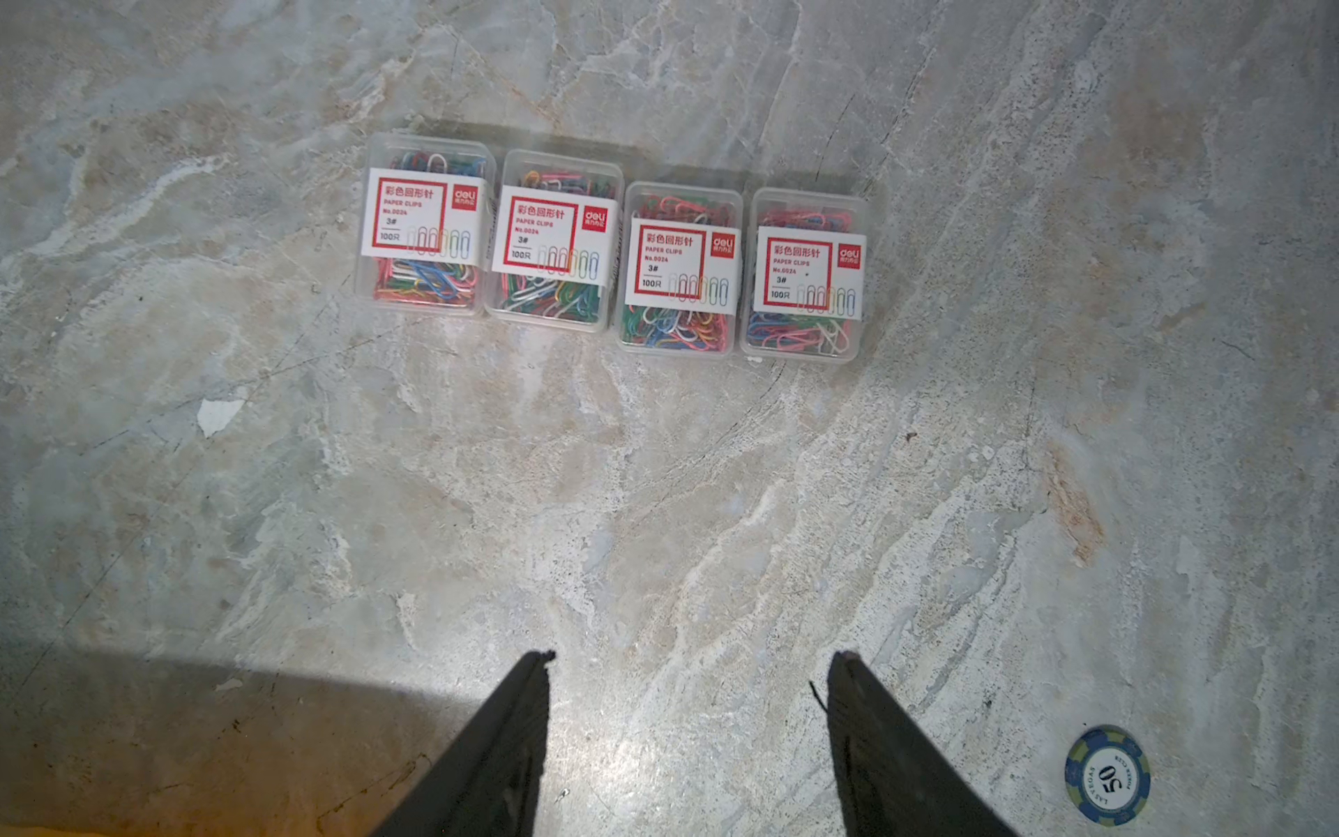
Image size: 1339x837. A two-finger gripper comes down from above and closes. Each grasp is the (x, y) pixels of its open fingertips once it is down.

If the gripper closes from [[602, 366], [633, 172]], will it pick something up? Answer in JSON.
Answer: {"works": true}

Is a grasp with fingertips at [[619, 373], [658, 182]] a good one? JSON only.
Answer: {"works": true}

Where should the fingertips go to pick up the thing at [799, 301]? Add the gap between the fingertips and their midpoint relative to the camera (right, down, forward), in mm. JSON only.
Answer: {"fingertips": [[603, 370], [629, 168]], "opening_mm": 90, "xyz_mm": [-29, -64, 220]}

